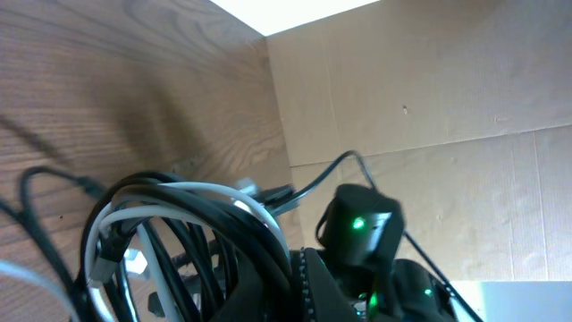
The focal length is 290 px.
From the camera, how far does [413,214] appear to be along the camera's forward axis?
85.4 centimetres

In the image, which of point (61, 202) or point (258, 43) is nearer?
point (61, 202)

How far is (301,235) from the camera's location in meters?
0.947

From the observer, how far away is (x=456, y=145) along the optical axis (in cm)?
79.2

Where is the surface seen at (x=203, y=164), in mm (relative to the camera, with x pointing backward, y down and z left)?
(-490, 5, 143)

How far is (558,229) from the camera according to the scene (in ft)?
2.478

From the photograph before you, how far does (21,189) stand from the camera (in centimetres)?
23.7

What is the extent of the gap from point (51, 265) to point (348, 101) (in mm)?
767

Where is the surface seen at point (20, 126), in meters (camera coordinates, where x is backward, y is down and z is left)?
(-0.243, -0.029, 0.227)

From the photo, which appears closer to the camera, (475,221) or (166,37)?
(166,37)

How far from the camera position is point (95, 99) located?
313 mm

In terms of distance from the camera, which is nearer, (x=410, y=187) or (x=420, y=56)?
(x=420, y=56)

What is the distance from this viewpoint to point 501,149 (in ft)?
2.500

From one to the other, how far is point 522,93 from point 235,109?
717 mm

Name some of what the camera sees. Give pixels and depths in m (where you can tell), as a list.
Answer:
- cardboard wall (429, 89): 0.787 m
- cables (179, 223)

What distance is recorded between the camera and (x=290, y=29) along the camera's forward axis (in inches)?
34.36

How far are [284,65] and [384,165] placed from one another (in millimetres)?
427

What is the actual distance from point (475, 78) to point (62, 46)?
860 millimetres
